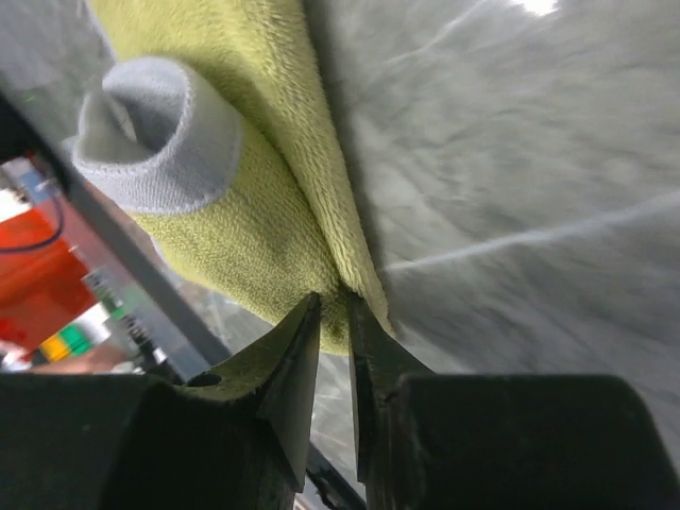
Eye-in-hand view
<question>How far is the spot at pixel (135, 239) from me, looking through this camera (cm)?</question>
<answer>39.6 cm.</answer>
<question>Now determine: the spot at pixel (168, 386) or the spot at pixel (492, 223), which is farther from the camera?</question>
<answer>The spot at pixel (492, 223).</answer>
<question>Depth to the spot at pixel (476, 82), please. In cm, please.</question>
<answer>8.0 cm.</answer>
